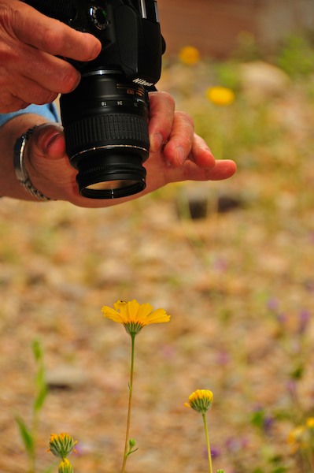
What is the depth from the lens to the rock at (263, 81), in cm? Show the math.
Opposite edges: (239, 82), (288, 81)
True size across the view ~ 10.0 cm
Size in pixels = sqrt((288 - 239)**2 + (82 - 81)**2) = 49 px
Focal length ~ 2910 px
Distance = focal length * true size / size in pixels = 2910 * 10.0 / 49 = 593.9 cm
